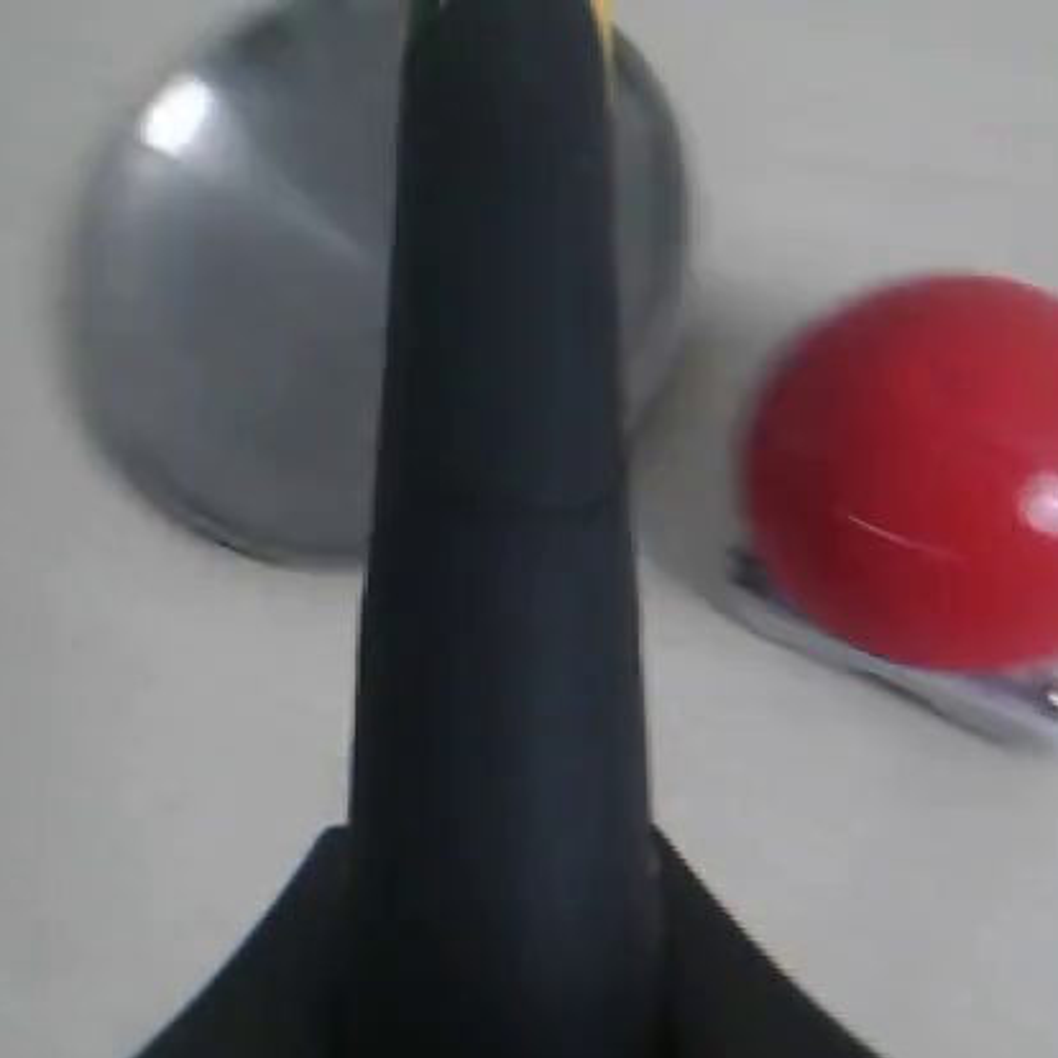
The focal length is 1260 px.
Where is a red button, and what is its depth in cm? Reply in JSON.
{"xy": [957, 463], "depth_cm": 25.3}
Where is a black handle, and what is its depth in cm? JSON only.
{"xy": [497, 512], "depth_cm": 9.1}
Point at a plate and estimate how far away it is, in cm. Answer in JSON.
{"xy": [236, 330], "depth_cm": 41.0}
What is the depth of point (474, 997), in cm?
8.0
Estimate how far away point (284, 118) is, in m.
0.425
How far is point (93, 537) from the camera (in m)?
0.411
